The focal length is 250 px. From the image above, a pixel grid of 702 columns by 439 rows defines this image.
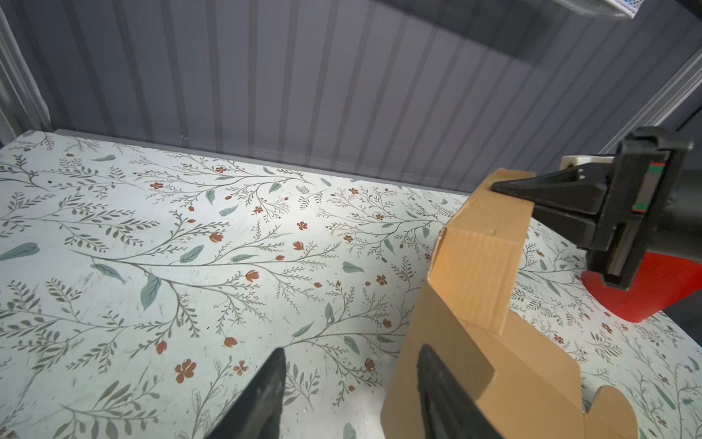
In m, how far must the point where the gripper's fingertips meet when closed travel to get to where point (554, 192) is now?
0.20

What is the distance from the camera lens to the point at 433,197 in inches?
21.87

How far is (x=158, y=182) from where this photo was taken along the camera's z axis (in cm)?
36.0

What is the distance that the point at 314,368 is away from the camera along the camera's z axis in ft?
0.81

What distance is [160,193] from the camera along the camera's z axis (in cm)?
34.7

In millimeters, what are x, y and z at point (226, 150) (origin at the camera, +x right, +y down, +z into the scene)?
(-245, -127, 485)

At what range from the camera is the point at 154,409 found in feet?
0.64

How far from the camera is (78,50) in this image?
13.91 inches

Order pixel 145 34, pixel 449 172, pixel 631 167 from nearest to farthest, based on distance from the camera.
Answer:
pixel 631 167, pixel 145 34, pixel 449 172

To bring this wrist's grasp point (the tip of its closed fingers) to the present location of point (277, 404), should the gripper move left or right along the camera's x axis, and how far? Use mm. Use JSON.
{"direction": "left", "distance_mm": 24}

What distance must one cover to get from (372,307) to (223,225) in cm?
22.7

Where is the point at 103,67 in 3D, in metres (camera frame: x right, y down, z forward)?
(-0.374, -0.214, 0.371)

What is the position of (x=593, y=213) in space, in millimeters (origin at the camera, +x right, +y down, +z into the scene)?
(172, -4, 175)

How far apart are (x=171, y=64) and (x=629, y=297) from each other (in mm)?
837

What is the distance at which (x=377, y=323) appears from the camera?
0.30m

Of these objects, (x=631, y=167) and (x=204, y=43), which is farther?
(x=204, y=43)

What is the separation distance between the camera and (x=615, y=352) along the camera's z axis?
378mm

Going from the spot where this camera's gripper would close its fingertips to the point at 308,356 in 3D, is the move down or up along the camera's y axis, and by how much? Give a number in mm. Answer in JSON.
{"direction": "down", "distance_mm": 81}

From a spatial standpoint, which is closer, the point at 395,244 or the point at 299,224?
the point at 299,224

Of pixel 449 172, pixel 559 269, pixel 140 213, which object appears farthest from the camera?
pixel 449 172

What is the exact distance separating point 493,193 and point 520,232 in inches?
3.02

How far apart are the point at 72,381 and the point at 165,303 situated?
7.5 centimetres

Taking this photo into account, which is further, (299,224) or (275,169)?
(275,169)

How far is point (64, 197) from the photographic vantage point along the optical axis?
30.0 cm

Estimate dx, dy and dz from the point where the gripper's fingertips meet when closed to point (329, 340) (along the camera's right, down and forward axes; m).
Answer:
(-0.023, 0.073, 0.177)

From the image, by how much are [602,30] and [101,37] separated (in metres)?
0.83

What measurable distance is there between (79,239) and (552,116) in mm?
842
